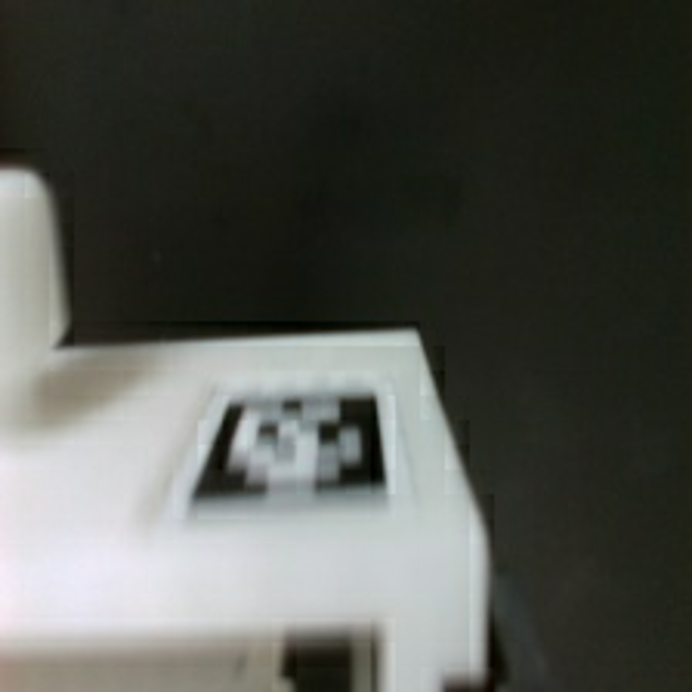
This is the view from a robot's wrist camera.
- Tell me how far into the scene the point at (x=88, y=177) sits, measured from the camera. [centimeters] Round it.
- About 12cm from the camera.
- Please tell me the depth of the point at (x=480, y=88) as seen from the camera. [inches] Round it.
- Looks like 5in.
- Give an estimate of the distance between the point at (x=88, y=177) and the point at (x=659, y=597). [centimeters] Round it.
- That's roughly 17cm.
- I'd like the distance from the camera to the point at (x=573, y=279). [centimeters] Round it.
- 13cm from the camera.
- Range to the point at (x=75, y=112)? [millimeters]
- I'd estimate 120mm.
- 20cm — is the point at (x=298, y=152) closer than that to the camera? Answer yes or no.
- Yes.
